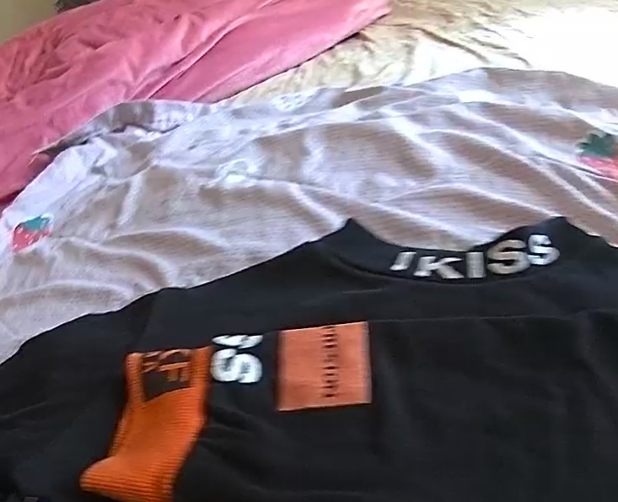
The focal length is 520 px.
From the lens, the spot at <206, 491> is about 0.186m away.
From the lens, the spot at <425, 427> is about 0.206m away.
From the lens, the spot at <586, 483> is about 0.168m away.
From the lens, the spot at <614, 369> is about 0.205m away.
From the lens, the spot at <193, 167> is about 0.472m away.
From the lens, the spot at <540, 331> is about 0.230m away.
